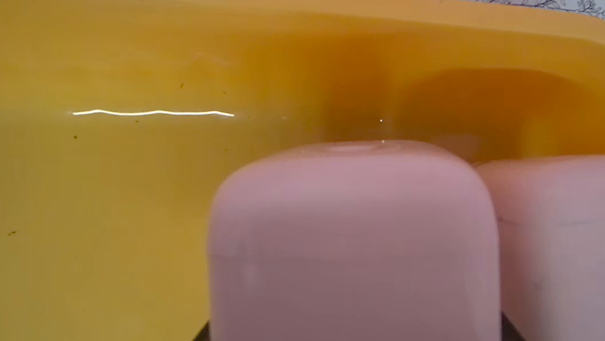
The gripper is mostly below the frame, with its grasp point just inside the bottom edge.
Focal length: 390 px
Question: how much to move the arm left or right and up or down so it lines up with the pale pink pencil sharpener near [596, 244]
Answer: Roughly 6.3 centimetres right and 1.6 centimetres up.

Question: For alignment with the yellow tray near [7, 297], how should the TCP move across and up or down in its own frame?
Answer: Move the gripper 12.6 centimetres left and 3.1 centimetres down.

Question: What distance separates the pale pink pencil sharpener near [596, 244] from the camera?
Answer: I'd say 9.9 centimetres.

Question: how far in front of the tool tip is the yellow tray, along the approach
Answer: Approximately 3.5 centimetres.

